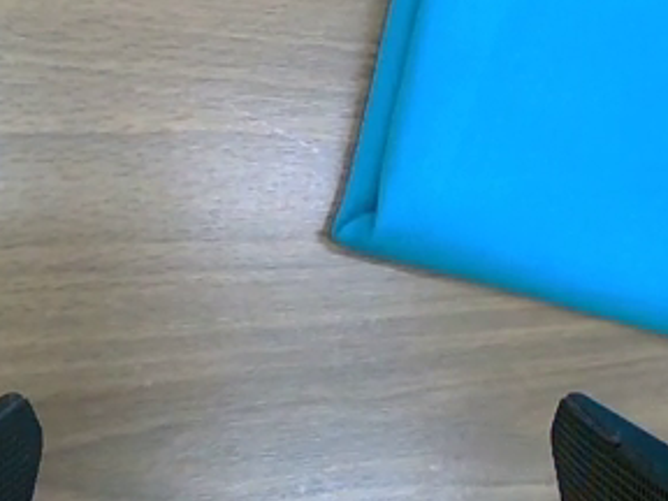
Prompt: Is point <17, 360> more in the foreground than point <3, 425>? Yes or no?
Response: no

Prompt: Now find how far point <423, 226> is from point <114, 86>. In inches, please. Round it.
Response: 3 in

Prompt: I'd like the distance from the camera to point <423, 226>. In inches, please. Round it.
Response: 9 in

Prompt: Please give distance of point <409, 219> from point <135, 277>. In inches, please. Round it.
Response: 3 in

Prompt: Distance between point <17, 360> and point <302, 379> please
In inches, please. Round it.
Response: 3 in

